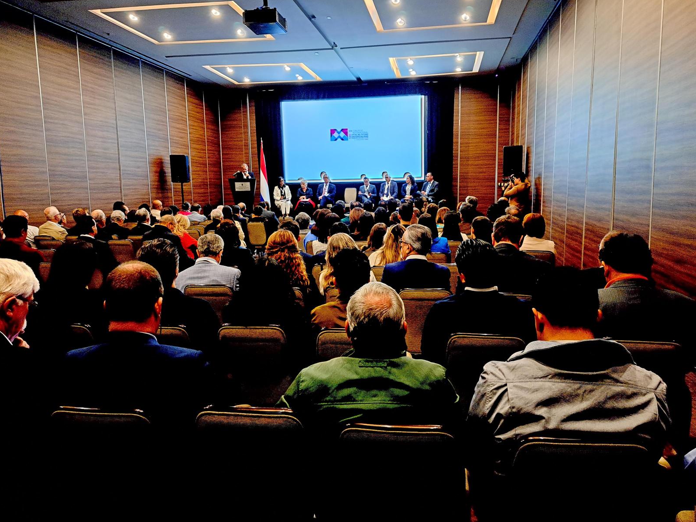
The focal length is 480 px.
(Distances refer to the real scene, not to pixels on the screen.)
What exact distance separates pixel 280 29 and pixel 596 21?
4.18 metres

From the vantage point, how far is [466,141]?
13967 mm

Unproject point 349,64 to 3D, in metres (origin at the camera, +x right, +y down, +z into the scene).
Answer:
(0.04, -4.78, 11.74)

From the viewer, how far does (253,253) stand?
23.3 feet

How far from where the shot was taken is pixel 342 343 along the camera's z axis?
8.01ft

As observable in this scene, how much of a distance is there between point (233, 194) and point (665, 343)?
43.1ft

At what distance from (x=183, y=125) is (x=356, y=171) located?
4994mm

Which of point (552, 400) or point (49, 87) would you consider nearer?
point (552, 400)

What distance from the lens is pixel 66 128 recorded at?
898cm

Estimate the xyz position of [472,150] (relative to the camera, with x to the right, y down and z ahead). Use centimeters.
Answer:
(362, -320, 1400)

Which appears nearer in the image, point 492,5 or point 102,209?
point 492,5

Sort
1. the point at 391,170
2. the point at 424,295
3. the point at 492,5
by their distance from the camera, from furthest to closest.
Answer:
the point at 391,170 > the point at 492,5 > the point at 424,295

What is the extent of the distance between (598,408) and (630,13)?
199 inches

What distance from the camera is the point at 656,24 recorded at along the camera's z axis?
4281mm

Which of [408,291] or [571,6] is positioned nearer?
[408,291]

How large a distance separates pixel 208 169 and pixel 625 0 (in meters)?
11.8

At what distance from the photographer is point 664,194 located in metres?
4.05

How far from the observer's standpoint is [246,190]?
13.7m

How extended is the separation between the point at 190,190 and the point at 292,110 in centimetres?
394

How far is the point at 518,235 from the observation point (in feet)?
14.1

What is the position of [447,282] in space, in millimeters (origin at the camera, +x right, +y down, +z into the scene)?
(790, 171, 3801)

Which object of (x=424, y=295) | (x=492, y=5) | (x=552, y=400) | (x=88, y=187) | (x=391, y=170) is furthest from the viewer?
(x=391, y=170)

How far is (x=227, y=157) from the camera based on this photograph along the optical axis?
1515 centimetres
